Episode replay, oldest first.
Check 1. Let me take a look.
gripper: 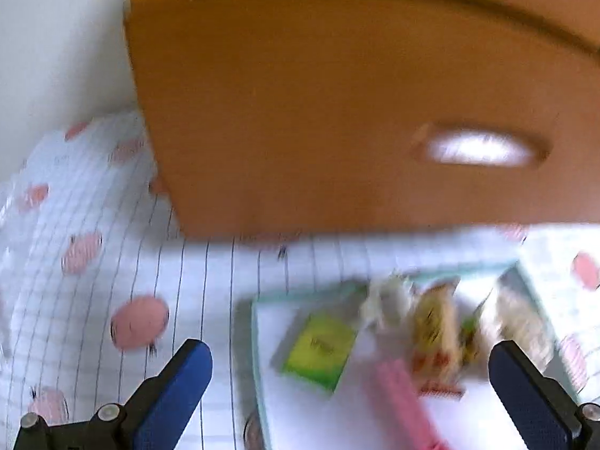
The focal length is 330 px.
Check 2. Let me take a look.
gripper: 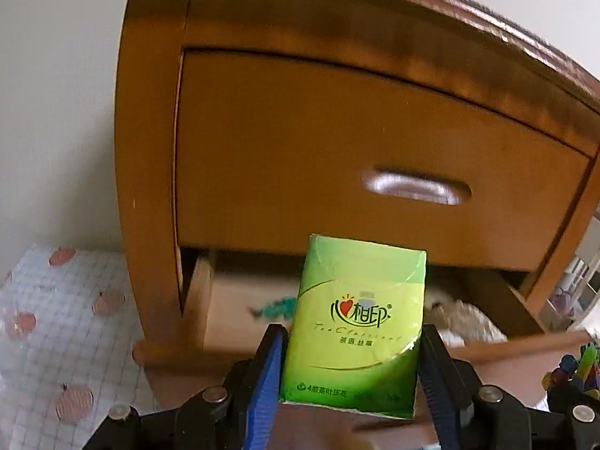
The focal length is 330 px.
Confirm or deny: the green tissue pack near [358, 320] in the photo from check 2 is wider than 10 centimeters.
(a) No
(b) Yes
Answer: (a) No
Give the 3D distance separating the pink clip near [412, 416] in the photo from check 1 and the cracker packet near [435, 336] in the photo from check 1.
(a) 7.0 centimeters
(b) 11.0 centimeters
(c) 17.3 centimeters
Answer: (a) 7.0 centimeters
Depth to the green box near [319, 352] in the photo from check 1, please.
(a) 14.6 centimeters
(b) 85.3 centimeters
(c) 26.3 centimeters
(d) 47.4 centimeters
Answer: (c) 26.3 centimeters
